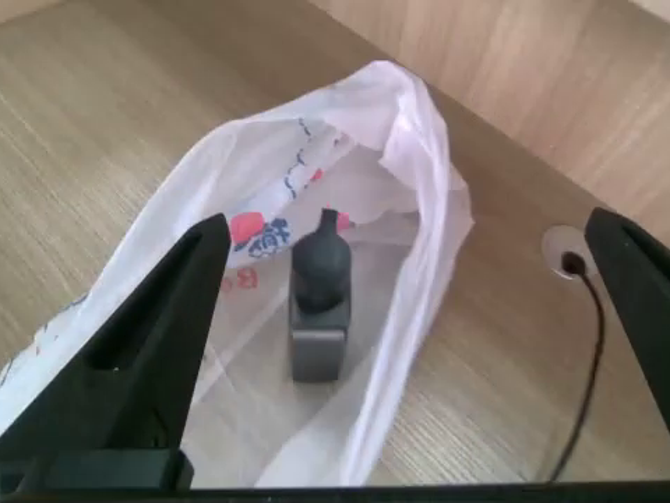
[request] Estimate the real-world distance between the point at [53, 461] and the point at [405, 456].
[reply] 0.297 metres.
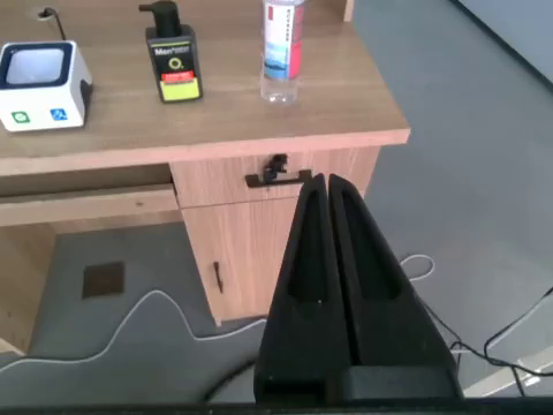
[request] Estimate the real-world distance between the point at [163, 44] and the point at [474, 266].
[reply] 1.203 metres.
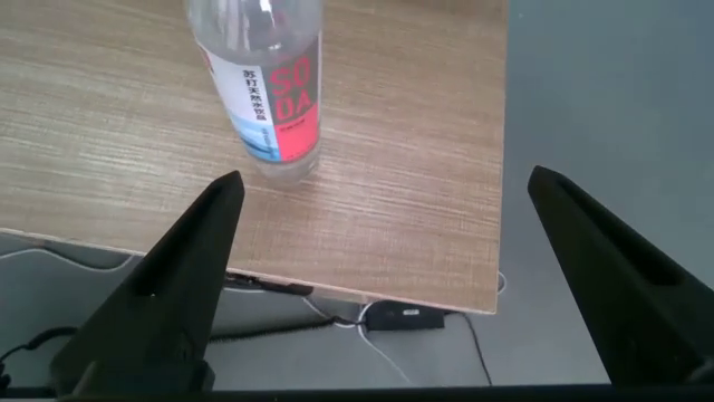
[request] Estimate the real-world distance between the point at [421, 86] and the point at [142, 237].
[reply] 0.270 metres.
